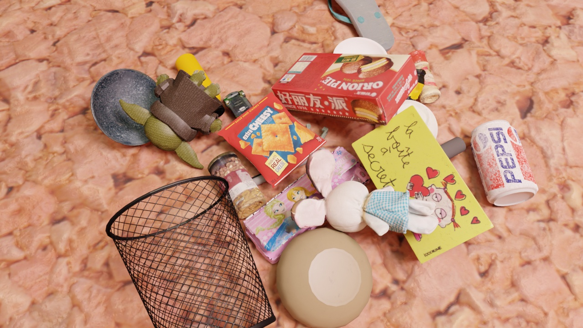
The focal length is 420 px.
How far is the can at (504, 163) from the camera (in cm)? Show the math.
Edges: (486, 122), (517, 204)
Real span ≈ 15.2 cm
Apparent span = √((517 − 486)² + (204 − 122)²) = 88 px
Depth = focal length × real span ÷ apparent span = 420 × 15.2 ÷ 88 = 72.5 cm
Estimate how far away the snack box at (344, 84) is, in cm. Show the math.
Edges: (272, 85), (412, 89)
Real span ≈ 24.7 cm
Apparent span = √((412 − 272)² + (89 − 85)²) = 140 px
Depth = focal length × real span ÷ apparent span = 420 × 24.7 ÷ 140 = 74.1 cm
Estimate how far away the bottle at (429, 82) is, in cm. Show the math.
Edges: (420, 50), (430, 103)
Real span ≈ 10.8 cm
Apparent span = √((430 − 420)² + (103 − 50)²) = 54 px
Depth = focal length × real span ÷ apparent span = 420 × 10.8 ÷ 54 = 84.0 cm
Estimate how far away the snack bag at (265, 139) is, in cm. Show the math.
Edges: (244, 111), (300, 165)
Real span ≈ 13.7 cm
Apparent span = √((300 − 244)² + (165 − 111)²) = 78 px
Depth = focal length × real span ÷ apparent span = 420 × 13.7 ÷ 78 = 73.8 cm
